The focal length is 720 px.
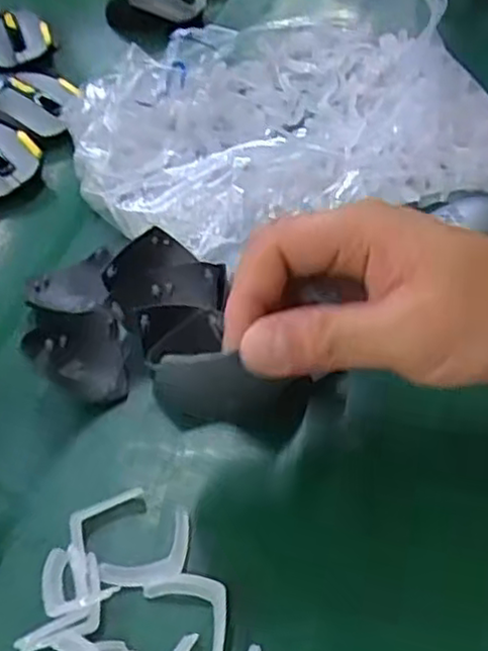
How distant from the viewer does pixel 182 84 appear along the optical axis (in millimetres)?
528

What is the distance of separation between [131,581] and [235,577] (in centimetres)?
4.5

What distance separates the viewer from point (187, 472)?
1.163 ft

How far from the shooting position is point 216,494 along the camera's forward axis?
1.129ft

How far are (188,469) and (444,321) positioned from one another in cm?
15.1

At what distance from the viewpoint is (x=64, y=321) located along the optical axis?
41.8cm

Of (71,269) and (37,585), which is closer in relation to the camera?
(37,585)

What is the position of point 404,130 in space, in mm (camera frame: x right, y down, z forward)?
(118, -143, 527)

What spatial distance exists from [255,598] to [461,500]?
0.368 feet

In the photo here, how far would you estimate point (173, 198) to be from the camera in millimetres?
472

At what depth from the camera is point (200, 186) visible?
466 mm

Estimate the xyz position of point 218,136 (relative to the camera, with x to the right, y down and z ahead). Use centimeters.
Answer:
(-1.9, -14.8, 57.0)

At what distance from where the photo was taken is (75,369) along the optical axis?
40.2 centimetres

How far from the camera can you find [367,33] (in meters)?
0.657

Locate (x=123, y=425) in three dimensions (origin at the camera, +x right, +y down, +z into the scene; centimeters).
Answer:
(-6.3, 5.2, 37.9)

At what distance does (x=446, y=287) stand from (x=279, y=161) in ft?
0.788

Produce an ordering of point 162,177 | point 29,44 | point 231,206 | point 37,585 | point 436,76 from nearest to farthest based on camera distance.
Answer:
point 37,585
point 231,206
point 162,177
point 436,76
point 29,44

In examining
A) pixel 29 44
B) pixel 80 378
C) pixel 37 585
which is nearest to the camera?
pixel 37 585

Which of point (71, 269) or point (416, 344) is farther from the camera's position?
point (71, 269)

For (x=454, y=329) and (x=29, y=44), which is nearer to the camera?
(x=454, y=329)

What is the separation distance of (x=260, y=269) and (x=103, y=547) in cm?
14.6

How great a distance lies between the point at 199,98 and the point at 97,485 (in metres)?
0.327

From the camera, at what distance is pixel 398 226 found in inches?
11.13
